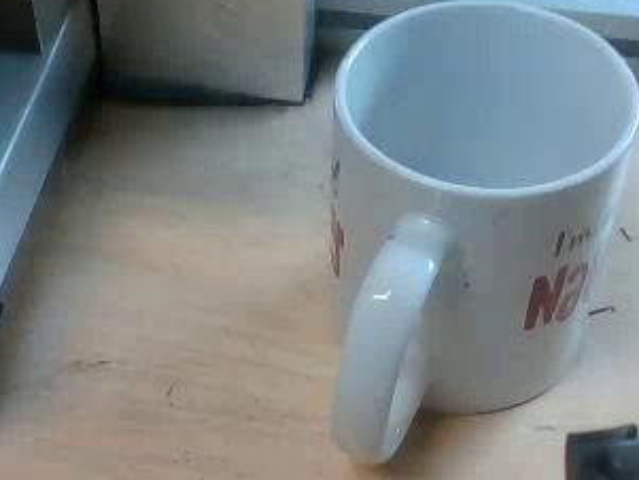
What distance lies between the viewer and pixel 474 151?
412 millimetres

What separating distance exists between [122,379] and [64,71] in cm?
11.4

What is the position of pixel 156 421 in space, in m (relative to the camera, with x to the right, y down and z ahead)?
(-0.050, 0.055, 0.392)

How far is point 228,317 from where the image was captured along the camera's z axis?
421 mm

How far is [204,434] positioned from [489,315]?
0.09 m

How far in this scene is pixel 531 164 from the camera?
406 mm

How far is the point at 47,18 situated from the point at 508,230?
18.5cm

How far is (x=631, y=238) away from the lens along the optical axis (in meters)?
0.45

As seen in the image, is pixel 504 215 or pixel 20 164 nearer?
pixel 504 215

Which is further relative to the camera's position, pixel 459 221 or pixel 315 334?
pixel 315 334

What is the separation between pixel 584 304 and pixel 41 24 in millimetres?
197

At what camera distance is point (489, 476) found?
1.253 feet

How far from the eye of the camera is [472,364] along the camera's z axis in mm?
376

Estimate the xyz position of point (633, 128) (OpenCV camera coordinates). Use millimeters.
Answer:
(81, -29, 345)

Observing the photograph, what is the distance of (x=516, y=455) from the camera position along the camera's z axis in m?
0.39

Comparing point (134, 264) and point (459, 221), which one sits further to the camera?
point (134, 264)

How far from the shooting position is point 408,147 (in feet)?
1.33

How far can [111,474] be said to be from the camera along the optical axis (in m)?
0.38

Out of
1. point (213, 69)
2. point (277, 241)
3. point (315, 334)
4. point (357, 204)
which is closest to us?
point (357, 204)

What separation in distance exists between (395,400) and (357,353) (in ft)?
0.07

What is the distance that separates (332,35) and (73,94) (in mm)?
108

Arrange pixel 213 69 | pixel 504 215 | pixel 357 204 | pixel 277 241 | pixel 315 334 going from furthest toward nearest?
pixel 213 69
pixel 277 241
pixel 315 334
pixel 357 204
pixel 504 215

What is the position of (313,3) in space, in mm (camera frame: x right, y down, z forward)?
(-2, -87, 480)
